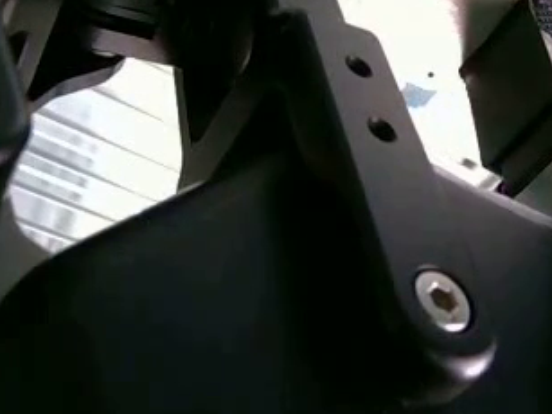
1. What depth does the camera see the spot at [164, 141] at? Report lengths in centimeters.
49.2 centimeters.
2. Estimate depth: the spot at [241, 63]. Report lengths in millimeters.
107 millimeters.
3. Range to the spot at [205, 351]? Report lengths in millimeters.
66 millimeters.
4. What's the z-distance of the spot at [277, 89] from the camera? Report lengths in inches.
3.7 inches.
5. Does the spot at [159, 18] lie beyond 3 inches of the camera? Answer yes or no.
Yes.
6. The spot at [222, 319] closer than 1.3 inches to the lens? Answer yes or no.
No.
